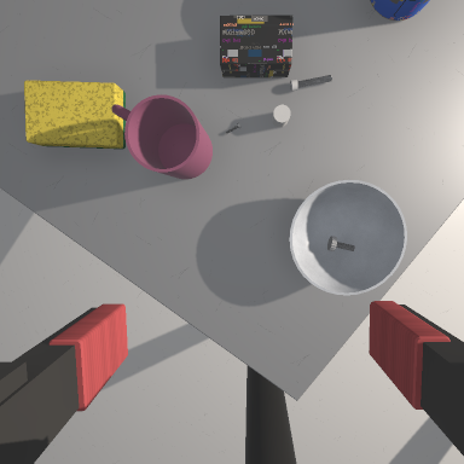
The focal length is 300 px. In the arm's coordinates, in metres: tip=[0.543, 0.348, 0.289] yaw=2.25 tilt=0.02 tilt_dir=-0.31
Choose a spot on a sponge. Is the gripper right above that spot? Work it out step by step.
Sponge: at (74, 114)
Where the gripper would land: (249, 241)
Offset right in the image ≈ -0.207 m
Offset up in the image ≈ 0.161 m
Image right, in the arm's axes = (cos(yaw), sin(yaw)) = (cos(2.25), sin(2.25)) = (-0.628, 0.778)
Image up, in the arm's axes = (-sin(yaw), cos(yaw)) = (-0.778, -0.628)
Move = offset right × image right + offset up × image up = -0.207 × (-0.628, 0.778) + 0.161 × (-0.778, -0.628) = (0.005, -0.262) m
Goal = tip + move = (0.543, 0.348) + (0.005, -0.262) = (0.548, 0.086) m
Distance to move = √(0.005² + (-0.262)²) = 0.262 m
Lined up (within 0.02 m)? 0.262 ≥ 0.02, so no
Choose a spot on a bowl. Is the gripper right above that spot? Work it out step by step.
Bowl: at (352, 225)
Where the gripper would land: (249, 241)
Offset right in the image ≈ 0.133 m
Offset up in the image ≈ 0.020 m
Image right, in the arm's axes = (cos(yaw), sin(yaw)) = (cos(2.25), sin(2.25)) = (-0.628, 0.778)
Image up, in the arm's axes = (-sin(yaw), cos(yaw)) = (-0.778, -0.628)
Move = offset right × image right + offset up × image up = 0.133 × (-0.628, 0.778) + 0.020 × (-0.778, -0.628) = (-0.099, 0.091) m
Goal = tip + move = (0.543, 0.348) + (-0.099, 0.091) = (0.444, 0.439) m
Distance to move = √((-0.099)² + 0.091²) = 0.134 m
Lined up (within 0.02 m)? 0.134 ≥ 0.02, so no
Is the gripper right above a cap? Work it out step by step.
Cap: at (280, 116)
Where the gripper would land: (249, 241)
Offset right in the image ≈ 0.040 m
Offset up in the image ≈ 0.151 m
Image right, in the arm's axes = (cos(yaw), sin(yaw)) = (cos(2.25), sin(2.25)) = (-0.628, 0.778)
Image up, in the arm's axes = (-sin(yaw), cos(yaw)) = (-0.778, -0.628)
Move = offset right × image right + offset up × image up = 0.040 × (-0.628, 0.778) + 0.151 × (-0.778, -0.628) = (-0.143, -0.064) m
Goal = tip + move = (0.543, 0.348) + (-0.143, -0.064) = (0.400, 0.284) m
Distance to move = √((-0.143)² + (-0.064)²) = 0.157 m
Lined up (within 0.02 m)? 0.157 ≥ 0.02, so no
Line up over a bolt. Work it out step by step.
Bolt: at (338, 244)
Where the gripper would land: (249, 241)
Offset right in the image ≈ 0.113 m
Offset up in the image ≈ -0.004 m
Image right, in the arm's axes = (cos(yaw), sin(yaw)) = (cos(2.25), sin(2.25)) = (-0.628, 0.778)
Image up, in the arm's axes = (-sin(yaw), cos(yaw)) = (-0.778, -0.628)
Move = offset right × image right + offset up × image up = 0.113 × (-0.628, 0.778) + (-0.004) × (-0.778, -0.628) = (-0.068, 0.090) m
Goal = tip + move = (0.543, 0.348) + (-0.068, 0.090) = (0.475, 0.438) m
Distance to move = √((-0.068)² + 0.090²) = 0.113 m
Lined up to begin with (within 0.02 m)? 0.113 ≥ 0.02, so no
